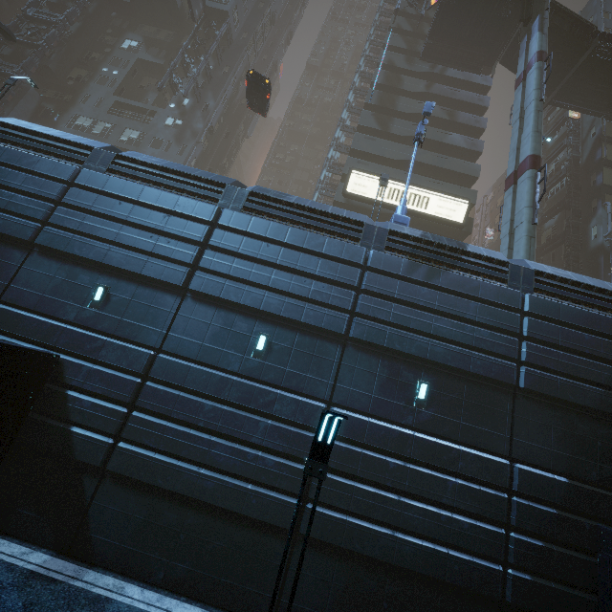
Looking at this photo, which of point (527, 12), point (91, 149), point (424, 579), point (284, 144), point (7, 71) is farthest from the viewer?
point (284, 144)

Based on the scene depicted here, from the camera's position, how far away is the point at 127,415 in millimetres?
9664

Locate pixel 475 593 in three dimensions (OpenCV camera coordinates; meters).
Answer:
(4.74, 8.02, 8.54)

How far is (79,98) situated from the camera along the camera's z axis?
32.0 meters

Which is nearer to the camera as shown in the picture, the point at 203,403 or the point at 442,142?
the point at 203,403

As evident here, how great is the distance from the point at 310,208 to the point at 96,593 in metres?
13.4

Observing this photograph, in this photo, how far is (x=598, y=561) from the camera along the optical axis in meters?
8.76

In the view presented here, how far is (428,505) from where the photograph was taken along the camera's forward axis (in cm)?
917

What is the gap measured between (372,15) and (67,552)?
108 m

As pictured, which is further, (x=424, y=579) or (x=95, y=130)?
(x=95, y=130)

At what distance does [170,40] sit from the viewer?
116 ft

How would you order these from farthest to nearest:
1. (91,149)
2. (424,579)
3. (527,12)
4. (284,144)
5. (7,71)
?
(284,144) → (7,71) → (527,12) → (91,149) → (424,579)

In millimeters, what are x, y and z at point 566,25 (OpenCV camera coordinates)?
(21089, -22715, 24766)

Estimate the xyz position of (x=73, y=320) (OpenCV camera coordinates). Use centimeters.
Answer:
(-803, 51, 1055)

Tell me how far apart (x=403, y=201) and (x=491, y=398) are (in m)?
9.10

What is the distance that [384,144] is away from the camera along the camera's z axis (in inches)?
1118

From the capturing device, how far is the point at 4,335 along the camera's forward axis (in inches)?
405

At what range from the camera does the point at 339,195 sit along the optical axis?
86.6ft

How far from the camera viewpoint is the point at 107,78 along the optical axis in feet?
109

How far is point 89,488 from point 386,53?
4240cm

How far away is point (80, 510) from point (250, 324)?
7.21 m

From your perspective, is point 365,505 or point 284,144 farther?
point 284,144

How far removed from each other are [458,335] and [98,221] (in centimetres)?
1389
